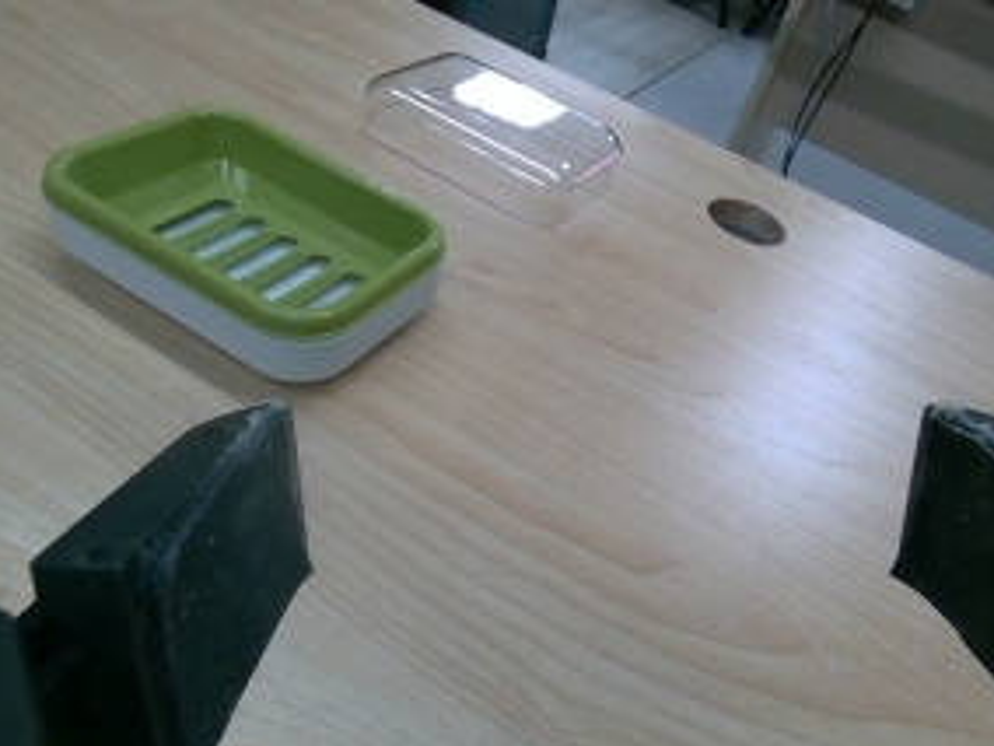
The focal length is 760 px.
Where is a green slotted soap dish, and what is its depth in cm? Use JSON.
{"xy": [250, 236], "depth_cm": 30.9}
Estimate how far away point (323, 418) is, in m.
0.266
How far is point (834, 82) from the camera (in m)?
1.376
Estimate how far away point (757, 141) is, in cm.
149.4
